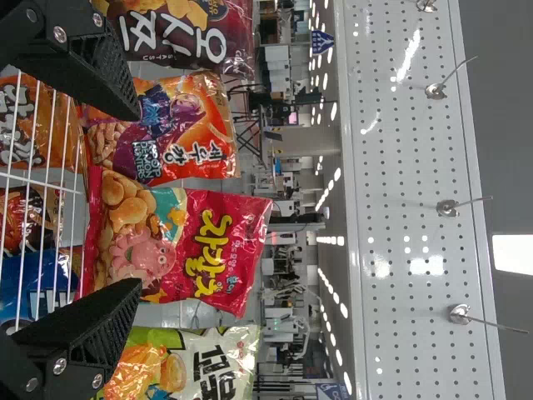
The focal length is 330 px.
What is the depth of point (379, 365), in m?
0.437
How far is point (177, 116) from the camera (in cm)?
44.8
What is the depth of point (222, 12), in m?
0.491
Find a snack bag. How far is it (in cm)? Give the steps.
Pixel: (191, 242)
Edges: (88, 230), (256, 261)
Size in pixels = sqrt((256 - 88)**2 + (261 - 230)**2) = 171 px
Real size ~ 22.1 cm
Depth = focal length * real size / size in pixels = 330 * 22.1 / 171 = 42.6 cm
